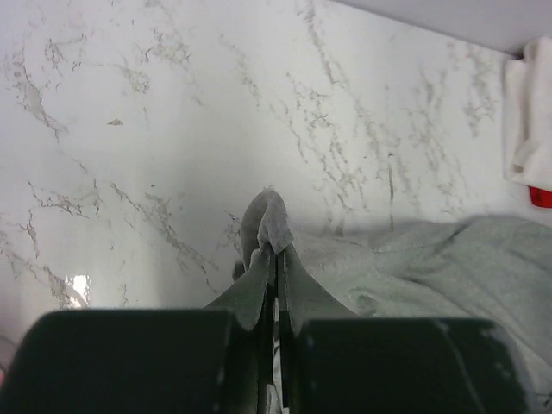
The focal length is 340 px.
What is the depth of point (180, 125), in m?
0.312
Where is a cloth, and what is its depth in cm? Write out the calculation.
Location: (528, 128)
Edges: (528, 44), (528, 185)
Size in the image = 185 − 44 = 141 px
True size ≈ 20.0 cm
Depth = focal length × true size ÷ size in the image = 340 × 20.0 ÷ 141 = 48.2 cm
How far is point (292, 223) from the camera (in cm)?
34.7
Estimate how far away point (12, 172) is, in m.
0.260
